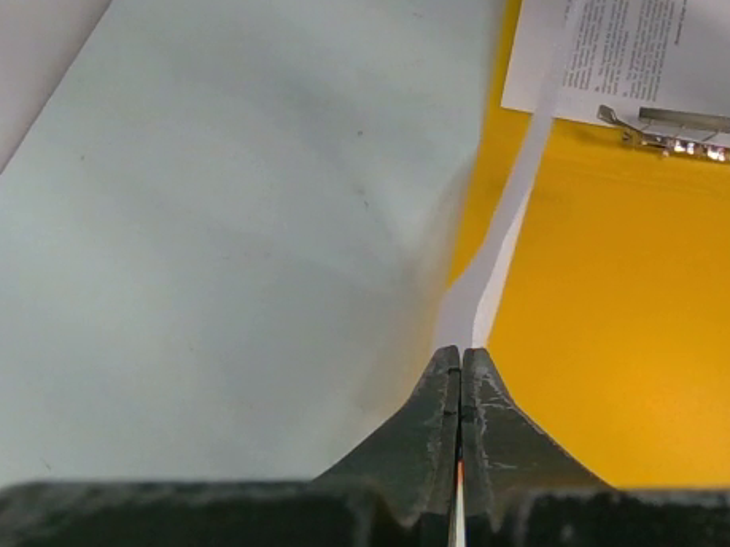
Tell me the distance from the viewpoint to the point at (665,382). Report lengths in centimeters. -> 46.7 cm.
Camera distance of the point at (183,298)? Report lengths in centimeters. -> 57.6 cm.
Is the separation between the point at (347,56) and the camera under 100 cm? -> Yes.
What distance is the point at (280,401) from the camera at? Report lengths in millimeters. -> 547 mm.
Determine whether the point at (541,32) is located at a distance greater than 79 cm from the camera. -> No.
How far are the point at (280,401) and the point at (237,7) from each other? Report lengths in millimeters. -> 325 mm.
